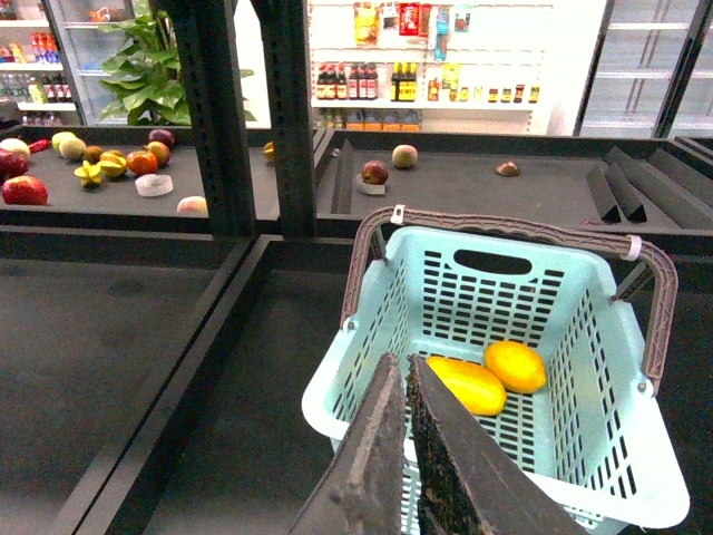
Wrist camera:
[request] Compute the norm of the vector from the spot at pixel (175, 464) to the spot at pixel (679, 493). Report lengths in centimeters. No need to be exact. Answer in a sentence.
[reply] The segment joining the spot at pixel (175, 464) and the spot at pixel (679, 493) has a length of 49cm.
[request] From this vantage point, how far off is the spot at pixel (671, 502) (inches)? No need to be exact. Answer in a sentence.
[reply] Along the camera's viewing axis, the spot at pixel (671, 502) is 12in out.
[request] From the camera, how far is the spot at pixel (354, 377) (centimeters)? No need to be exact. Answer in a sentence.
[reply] The spot at pixel (354, 377) appears at a camera distance of 46cm.
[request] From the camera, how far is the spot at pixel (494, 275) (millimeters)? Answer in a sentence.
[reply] In camera coordinates, the spot at pixel (494, 275) has a depth of 619mm.
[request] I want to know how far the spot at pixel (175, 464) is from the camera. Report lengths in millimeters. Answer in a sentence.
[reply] The camera is separated from the spot at pixel (175, 464) by 518mm.
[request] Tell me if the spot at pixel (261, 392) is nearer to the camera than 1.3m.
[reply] Yes.
